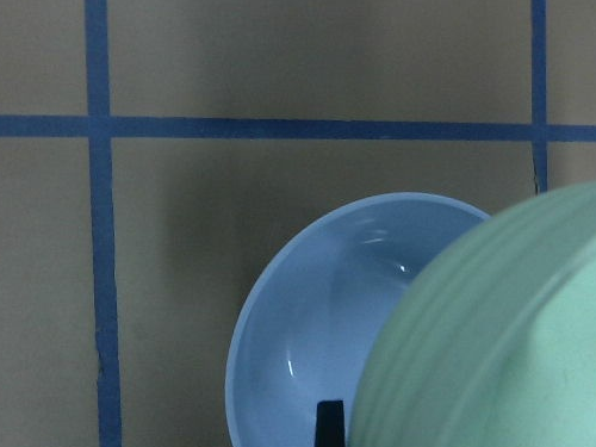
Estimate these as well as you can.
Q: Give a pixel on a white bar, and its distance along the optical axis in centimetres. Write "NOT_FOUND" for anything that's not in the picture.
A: NOT_FOUND
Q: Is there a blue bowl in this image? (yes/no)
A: Yes.
